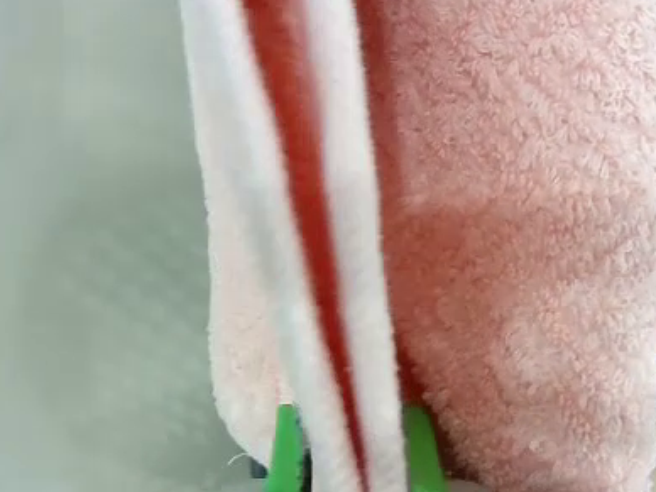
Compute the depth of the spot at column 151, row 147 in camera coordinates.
approx. 18.6 inches
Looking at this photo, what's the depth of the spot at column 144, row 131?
approx. 18.4 inches
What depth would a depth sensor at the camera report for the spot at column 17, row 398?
approx. 18.4 inches
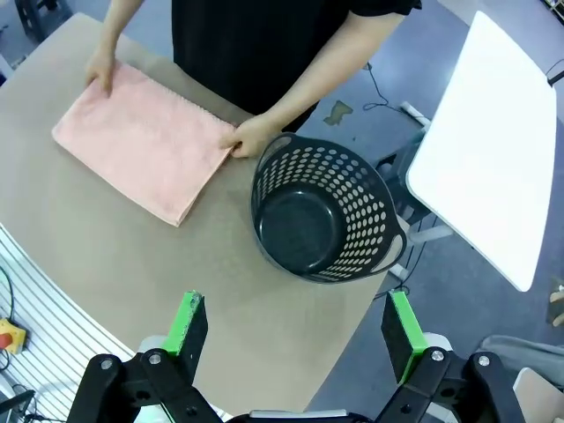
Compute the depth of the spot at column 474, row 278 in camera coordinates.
approx. 69.2 inches
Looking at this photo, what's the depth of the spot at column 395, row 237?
approx. 20.1 inches
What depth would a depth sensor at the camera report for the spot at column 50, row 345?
approx. 25.6 inches
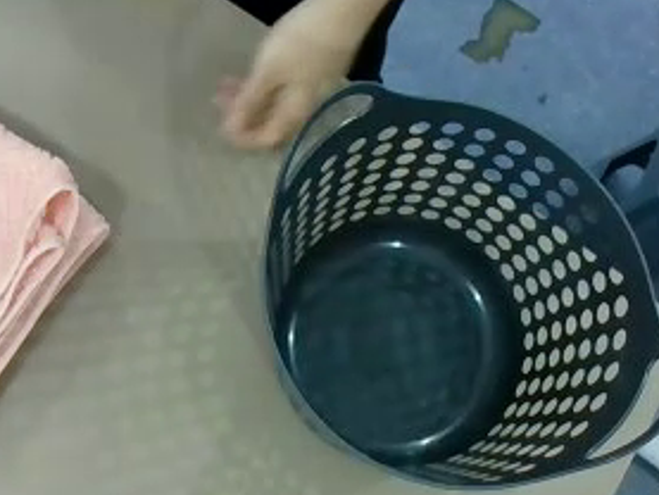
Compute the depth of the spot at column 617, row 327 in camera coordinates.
approx. 21.6 inches
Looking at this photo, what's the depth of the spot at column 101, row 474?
approx. 24.8 inches
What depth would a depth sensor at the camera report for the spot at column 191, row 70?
approx. 29.0 inches
